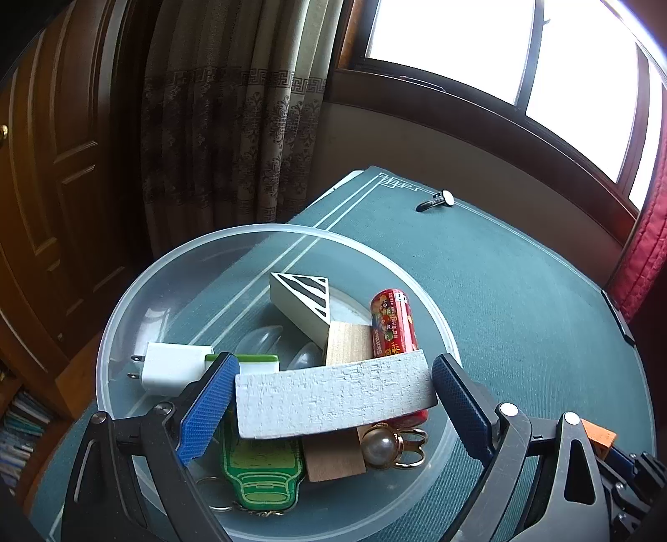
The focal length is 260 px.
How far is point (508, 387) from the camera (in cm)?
16.6
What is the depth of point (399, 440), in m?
0.100
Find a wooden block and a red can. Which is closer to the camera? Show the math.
Wooden block: pixel (318, 400), depth: about 9.5 cm
Red can: pixel (390, 307), depth: about 16.4 cm
Comparison: 9.5 < 16.4
Closer: wooden block
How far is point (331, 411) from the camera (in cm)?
9.3
